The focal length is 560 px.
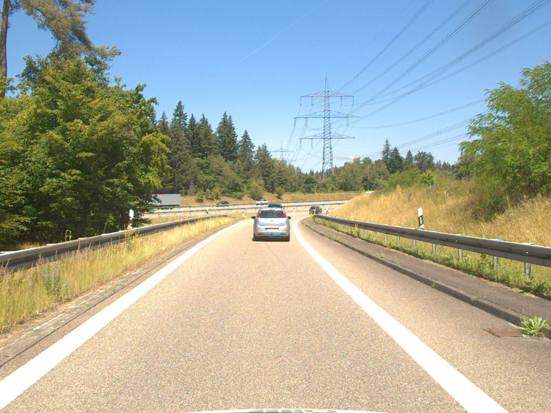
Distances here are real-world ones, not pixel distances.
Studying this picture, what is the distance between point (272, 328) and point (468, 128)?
18.5 meters

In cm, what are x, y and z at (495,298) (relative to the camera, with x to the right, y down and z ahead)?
(351, 140, 896)

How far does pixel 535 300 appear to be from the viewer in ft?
28.3

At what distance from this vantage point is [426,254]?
15044 mm

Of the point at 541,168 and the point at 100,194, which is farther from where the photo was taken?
the point at 100,194

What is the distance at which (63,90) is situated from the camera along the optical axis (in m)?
19.7

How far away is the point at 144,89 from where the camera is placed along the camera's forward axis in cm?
2801

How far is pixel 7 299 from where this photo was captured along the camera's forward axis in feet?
21.4

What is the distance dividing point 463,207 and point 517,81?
223 inches

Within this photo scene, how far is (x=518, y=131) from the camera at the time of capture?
20.9 m

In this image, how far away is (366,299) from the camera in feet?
30.9

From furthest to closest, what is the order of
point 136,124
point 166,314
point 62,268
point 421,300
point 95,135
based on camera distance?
1. point 136,124
2. point 95,135
3. point 421,300
4. point 62,268
5. point 166,314

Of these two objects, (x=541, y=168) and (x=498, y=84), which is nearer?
(x=541, y=168)

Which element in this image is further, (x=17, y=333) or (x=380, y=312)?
(x=380, y=312)

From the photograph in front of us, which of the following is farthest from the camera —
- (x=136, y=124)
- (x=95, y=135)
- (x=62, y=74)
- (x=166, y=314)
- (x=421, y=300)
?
(x=136, y=124)

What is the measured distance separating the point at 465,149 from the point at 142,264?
12630 millimetres

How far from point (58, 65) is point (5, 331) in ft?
55.3

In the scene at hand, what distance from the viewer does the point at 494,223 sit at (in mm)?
20162

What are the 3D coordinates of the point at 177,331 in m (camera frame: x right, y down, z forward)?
(-1.20, 1.47, 6.84)

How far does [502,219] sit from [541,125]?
201 inches

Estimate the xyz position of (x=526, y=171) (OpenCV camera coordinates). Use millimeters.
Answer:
(9405, -1250, 21027)

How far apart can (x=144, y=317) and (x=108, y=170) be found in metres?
18.5

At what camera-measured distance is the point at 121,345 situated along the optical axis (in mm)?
6055
